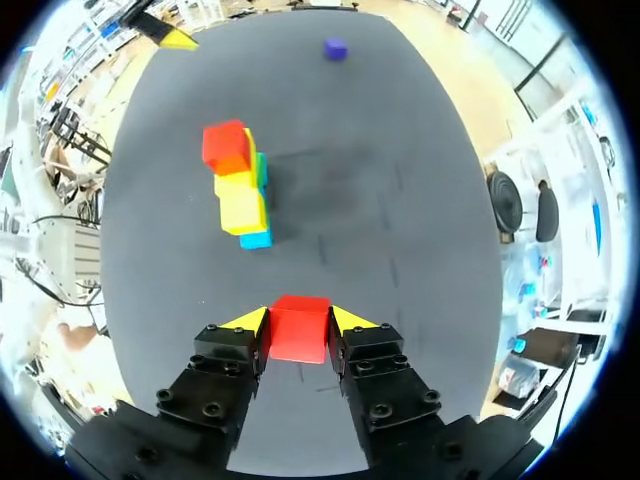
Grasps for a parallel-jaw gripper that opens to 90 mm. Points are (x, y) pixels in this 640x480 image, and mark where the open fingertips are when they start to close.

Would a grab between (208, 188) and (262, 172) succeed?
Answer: Yes

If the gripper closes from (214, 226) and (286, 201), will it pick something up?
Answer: Yes

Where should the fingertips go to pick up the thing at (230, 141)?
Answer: [[209, 181], [261, 170]]

